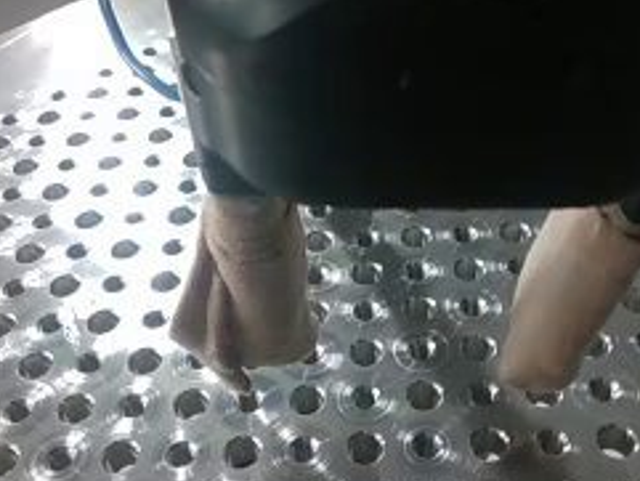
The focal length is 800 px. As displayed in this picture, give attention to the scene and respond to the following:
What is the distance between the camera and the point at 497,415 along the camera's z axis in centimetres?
18.4

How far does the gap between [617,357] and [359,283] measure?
0.235 ft

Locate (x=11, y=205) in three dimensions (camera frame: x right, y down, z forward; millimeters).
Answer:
(-97, -11, 263)

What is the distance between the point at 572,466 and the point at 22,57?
265 mm

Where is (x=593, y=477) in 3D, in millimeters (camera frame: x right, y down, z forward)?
(60, 51, 170)

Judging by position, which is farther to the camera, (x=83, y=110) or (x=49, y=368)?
(x=83, y=110)

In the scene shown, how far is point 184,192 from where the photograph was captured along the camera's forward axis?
0.853 feet

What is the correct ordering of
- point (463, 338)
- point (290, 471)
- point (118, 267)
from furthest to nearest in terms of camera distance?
point (118, 267) > point (463, 338) > point (290, 471)

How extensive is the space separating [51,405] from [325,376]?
0.07 meters

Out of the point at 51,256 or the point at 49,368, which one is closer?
the point at 49,368

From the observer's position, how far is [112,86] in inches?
12.24

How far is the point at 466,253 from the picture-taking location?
0.741ft

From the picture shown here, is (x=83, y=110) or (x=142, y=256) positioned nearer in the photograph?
(x=142, y=256)

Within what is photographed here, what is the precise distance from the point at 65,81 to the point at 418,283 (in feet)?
0.57

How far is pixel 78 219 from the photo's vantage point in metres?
0.26

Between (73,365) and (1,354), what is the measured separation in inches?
0.82

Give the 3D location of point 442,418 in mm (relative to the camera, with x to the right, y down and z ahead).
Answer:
(29, 42, 186)

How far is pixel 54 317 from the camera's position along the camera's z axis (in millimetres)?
225

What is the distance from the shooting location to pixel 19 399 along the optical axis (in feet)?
0.67

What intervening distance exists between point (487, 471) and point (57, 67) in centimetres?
23.6

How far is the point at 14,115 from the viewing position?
0.993 feet

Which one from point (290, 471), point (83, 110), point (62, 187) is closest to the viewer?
point (290, 471)

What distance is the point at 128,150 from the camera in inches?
11.03
